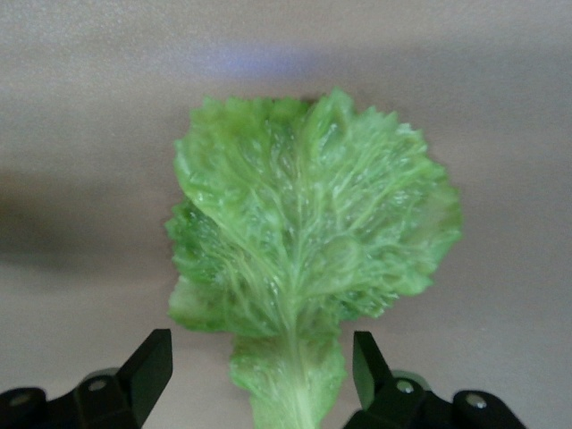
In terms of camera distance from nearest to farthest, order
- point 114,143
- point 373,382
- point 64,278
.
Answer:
point 373,382
point 114,143
point 64,278

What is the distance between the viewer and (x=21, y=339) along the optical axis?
18.1cm

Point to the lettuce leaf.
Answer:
(308,259)

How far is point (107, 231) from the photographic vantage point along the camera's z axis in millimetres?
154

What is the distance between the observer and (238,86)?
0.420 ft

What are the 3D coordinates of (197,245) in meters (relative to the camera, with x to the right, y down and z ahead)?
(-0.040, 0.013, 0.153)

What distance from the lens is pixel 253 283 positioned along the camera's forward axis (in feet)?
0.48

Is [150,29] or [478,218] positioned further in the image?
[478,218]

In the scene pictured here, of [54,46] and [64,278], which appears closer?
[54,46]

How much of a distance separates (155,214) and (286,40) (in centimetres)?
8.9

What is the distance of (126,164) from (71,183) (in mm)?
26

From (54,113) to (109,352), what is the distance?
0.12 metres

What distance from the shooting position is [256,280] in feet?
0.47

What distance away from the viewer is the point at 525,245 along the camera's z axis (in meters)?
0.15

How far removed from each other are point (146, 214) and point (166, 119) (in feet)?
0.14

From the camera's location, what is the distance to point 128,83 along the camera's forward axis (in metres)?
0.13

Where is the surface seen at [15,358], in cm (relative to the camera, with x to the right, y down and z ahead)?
(-14.8, 7.8, 18.7)

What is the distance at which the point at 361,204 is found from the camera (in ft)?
0.43
